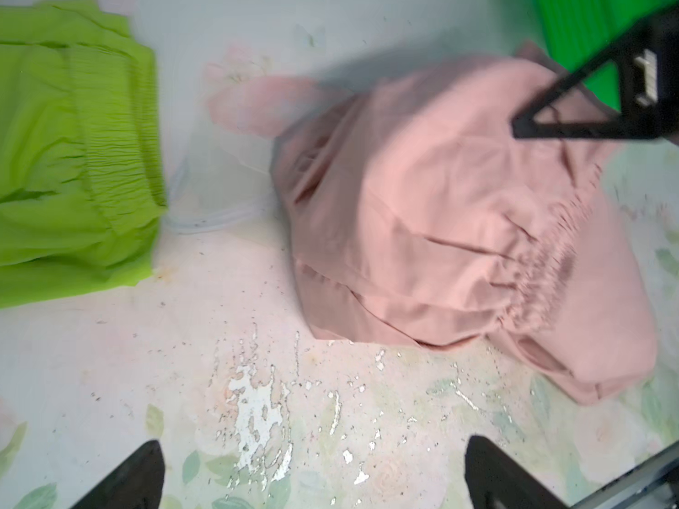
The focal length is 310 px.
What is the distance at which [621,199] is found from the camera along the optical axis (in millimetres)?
468

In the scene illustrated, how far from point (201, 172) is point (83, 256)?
0.138 meters

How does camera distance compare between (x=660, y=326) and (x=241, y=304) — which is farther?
(x=660, y=326)

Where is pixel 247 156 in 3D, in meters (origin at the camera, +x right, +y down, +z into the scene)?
(-0.107, -0.103, 0.350)

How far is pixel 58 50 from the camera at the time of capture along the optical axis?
0.266 m

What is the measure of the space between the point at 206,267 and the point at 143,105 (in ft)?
0.572

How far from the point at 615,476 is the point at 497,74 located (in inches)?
18.20

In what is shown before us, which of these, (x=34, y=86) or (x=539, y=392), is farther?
(x=539, y=392)

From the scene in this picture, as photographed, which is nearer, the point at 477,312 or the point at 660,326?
the point at 477,312

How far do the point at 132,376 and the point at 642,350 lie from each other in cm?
51.8

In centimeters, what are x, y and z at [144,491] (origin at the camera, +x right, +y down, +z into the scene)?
(-5.1, 5.8, 7.3)

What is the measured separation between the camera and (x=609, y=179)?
47.0 centimetres

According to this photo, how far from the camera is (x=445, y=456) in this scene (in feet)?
1.132

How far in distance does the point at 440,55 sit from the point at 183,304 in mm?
450

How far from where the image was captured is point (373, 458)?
1.065 ft

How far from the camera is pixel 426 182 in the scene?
0.233 meters

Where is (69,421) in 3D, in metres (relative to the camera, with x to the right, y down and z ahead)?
(-0.250, 0.144, 0.257)

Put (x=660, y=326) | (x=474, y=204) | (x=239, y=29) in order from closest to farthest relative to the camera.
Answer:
(x=474, y=204) → (x=239, y=29) → (x=660, y=326)

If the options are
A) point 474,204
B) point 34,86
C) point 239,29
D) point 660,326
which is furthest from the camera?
point 660,326

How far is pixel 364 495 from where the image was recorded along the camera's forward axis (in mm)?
315

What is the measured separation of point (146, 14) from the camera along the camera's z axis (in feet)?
1.167

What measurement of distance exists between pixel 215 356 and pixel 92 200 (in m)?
0.176

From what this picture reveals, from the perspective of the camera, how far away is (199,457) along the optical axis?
0.280 m
